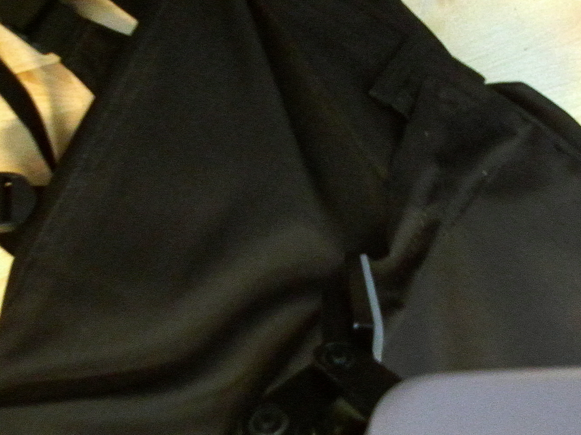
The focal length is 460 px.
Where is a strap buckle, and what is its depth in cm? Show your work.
Pixel: (5, 205)
Opposite edges: (4, 172), (4, 233)
Size in pixels = 233 - 172 = 61 px
True size ≈ 3.5 cm
Distance from the camera = focal length × true size / size in pixels = 460 × 3.5 / 61 = 26.4 cm
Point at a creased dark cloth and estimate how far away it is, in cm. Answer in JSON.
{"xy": [189, 213], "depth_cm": 29.1}
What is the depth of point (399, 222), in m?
0.313
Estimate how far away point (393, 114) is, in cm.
31.3
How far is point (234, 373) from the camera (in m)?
0.301
